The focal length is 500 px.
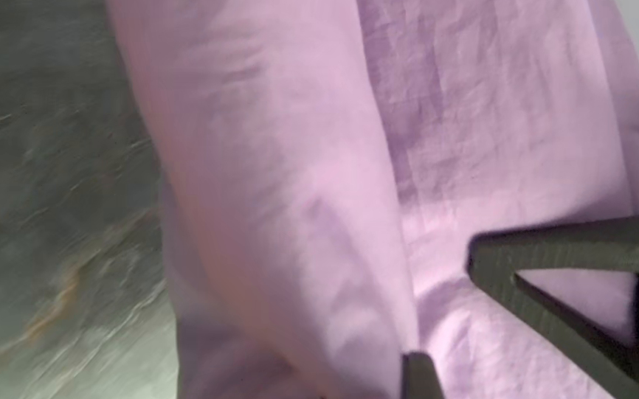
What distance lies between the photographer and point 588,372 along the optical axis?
0.150 metres

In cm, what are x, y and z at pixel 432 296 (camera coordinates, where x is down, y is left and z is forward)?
(2.7, -3.6, 15.8)

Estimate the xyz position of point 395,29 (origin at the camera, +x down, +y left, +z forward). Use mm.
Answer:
(-50, -24, 149)

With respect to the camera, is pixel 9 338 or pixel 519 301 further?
pixel 9 338

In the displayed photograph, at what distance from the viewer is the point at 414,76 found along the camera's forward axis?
0.487ft

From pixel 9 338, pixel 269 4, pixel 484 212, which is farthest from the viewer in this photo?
pixel 9 338

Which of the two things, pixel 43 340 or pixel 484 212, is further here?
pixel 43 340

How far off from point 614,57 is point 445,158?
0.070m

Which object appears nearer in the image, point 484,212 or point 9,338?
point 484,212

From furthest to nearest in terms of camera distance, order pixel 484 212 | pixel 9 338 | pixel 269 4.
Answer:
pixel 9 338, pixel 484 212, pixel 269 4

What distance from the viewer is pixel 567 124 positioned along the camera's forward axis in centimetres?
14.3

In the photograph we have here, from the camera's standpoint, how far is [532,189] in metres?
0.145

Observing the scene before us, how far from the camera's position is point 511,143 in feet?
0.475

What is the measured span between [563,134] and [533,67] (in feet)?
0.069

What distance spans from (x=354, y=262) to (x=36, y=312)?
0.231m

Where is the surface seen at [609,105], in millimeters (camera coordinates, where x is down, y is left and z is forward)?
(-27, -91, 144)

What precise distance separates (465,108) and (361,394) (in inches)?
3.71

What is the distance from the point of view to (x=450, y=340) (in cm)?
16.3

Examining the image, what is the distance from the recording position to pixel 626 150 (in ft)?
0.501

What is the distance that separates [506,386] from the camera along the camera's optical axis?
0.169 m

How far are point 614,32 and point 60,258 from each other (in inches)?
10.45

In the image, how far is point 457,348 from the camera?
0.539ft

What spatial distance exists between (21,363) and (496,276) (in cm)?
22.5
